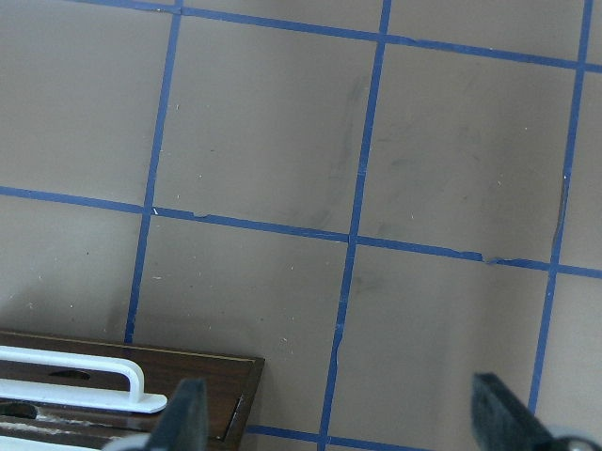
how far away is the surface at column 24, row 121 from the camera in this shot
[cm] A rough figure will do. Format: JSON
Answer: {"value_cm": 51}
Depth to the surface at column 404, row 336, please. [cm] A rough figure will do. Format: JSON
Answer: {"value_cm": 51}
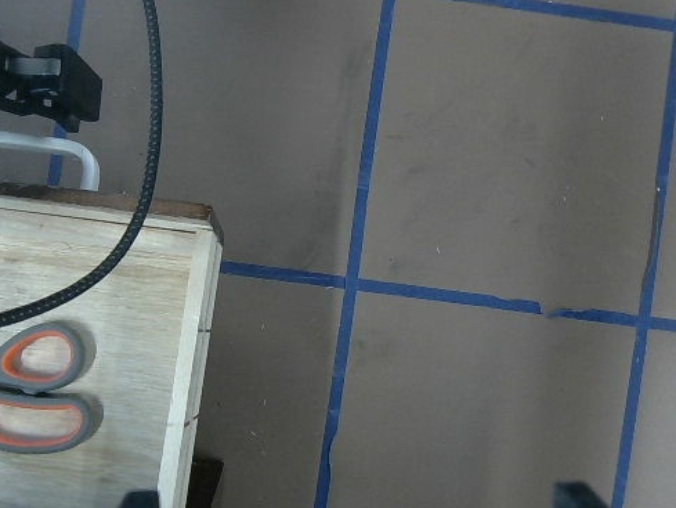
how far away is the surface at column 86, row 186 from the camera in this shot
[cm] A rough figure will do. Format: JSON
Answer: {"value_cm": 37}
Depth to the surface at column 25, row 177, please. [cm] A rough figure will do. Format: JSON
Answer: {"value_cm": 50}
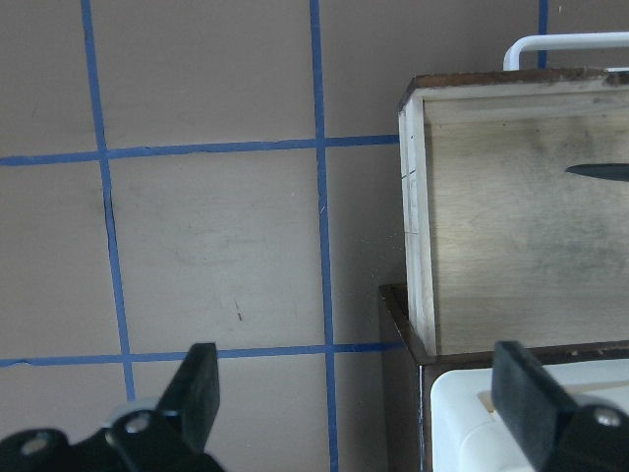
how far away is the surface at column 543, row 211 from the camera in this shot
[cm] A rough figure will do. Format: JSON
Answer: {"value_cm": 40}
Depth to the surface at column 125, row 43, please. [cm] A rough figure will do. Format: JSON
Answer: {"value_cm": 49}
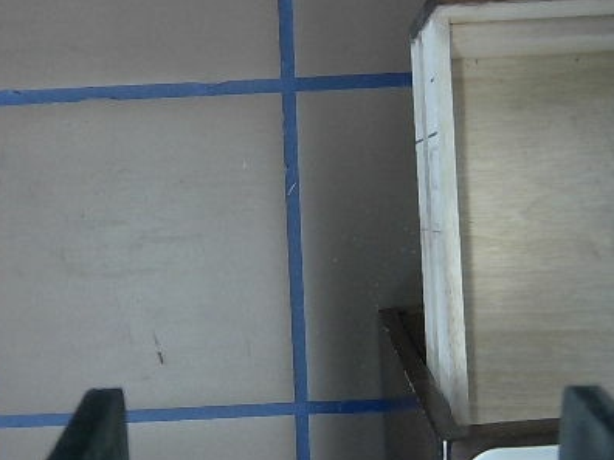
how far away is the surface at column 371, row 361 from the camera in this shot
[cm] A rough figure will do. Format: JSON
Answer: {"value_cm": 53}
Depth to the surface at column 306, row 168, please. [cm] A rough figure will do. Format: JSON
Answer: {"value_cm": 51}
